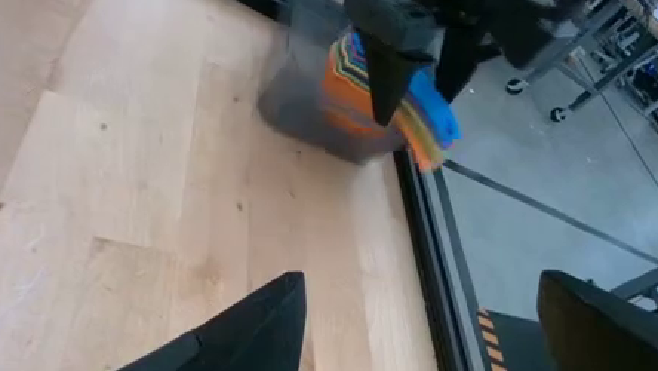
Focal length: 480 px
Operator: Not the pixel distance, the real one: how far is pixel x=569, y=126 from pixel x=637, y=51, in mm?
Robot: 750mm
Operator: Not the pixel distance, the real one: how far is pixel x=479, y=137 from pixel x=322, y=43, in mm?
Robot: 2502mm
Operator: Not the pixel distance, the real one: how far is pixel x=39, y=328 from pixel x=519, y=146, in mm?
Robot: 3074mm
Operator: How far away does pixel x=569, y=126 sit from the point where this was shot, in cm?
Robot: 376.1cm
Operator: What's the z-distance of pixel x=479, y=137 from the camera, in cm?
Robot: 272.0cm
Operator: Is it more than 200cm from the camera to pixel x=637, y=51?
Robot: yes
